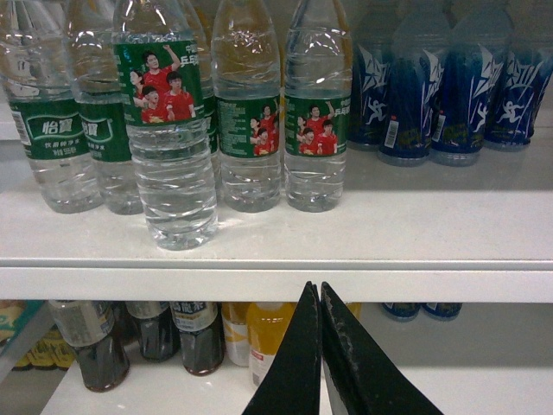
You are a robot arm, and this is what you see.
Operator: Give the depth of the surface at x=172, y=278 relative to the camera. Reply in plain English.
Robot: The surface at x=172, y=278 sits 289 mm from the camera.
Operator: Give the depth of the shelf at x=363, y=238 relative to the camera. Reply in plain English.
Robot: The shelf at x=363, y=238 sits 321 mm from the camera.
Operator: Give the depth of the surface at x=75, y=244 relative to the camera. Reply in plain English.
Robot: The surface at x=75, y=244 sits 312 mm from the camera.
